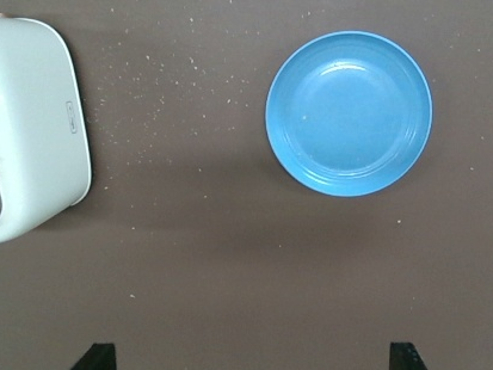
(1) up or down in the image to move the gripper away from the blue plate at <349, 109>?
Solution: Down
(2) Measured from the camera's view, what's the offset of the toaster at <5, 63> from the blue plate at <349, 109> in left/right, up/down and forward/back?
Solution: 13.4 in to the left / 0.9 in up / 5.5 in back
